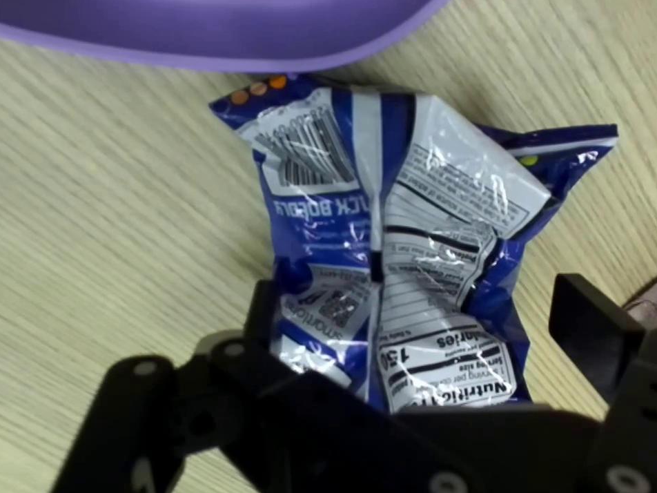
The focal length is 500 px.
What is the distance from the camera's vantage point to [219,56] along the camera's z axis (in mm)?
142

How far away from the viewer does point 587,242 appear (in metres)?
0.222

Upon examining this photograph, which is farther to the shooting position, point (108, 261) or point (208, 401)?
point (108, 261)

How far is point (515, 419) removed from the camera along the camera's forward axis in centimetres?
9.1

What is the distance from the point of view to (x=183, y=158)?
0.185m

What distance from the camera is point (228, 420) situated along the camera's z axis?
0.348 feet

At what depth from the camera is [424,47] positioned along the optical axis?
0.175 meters

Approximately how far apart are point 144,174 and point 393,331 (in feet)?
0.351

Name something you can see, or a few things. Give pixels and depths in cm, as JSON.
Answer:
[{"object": "purple tray", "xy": [263, 64], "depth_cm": 14.2}]

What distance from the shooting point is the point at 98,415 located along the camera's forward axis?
0.295 ft

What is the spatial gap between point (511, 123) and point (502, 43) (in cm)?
3.0

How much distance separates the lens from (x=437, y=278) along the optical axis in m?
0.178

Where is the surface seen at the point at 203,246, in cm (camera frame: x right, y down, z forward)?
(-5.0, 0.0, 20.3)

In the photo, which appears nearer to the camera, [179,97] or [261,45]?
[261,45]

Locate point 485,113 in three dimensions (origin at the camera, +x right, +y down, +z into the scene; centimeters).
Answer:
(5.9, -5.0, 18.9)

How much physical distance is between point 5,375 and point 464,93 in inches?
8.95

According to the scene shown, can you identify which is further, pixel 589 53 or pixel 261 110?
pixel 589 53

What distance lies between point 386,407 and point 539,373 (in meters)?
0.139
